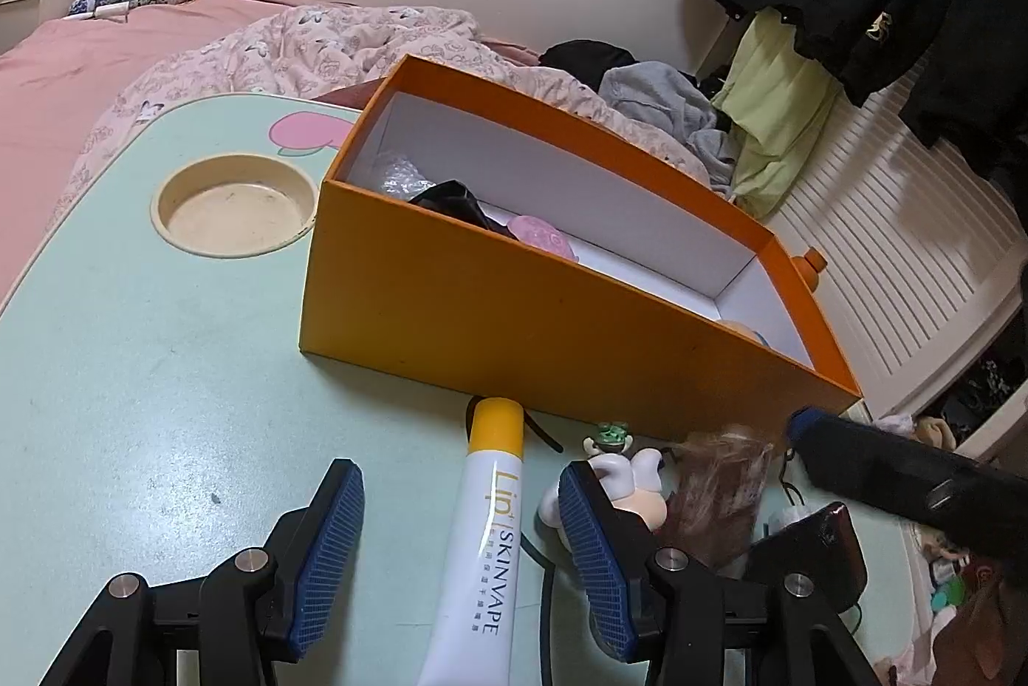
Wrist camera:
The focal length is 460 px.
Does the yellow cap fit in 2 inches of space side to side? Yes or no?
yes

Give the 3D distance separating the yellow cap located at (498,416) and the orange box located at (416,293). Answer in inches.
Around 1.9 inches.

depth of the white lip-cream tube
Answer in inches.
That's 4.0 inches.

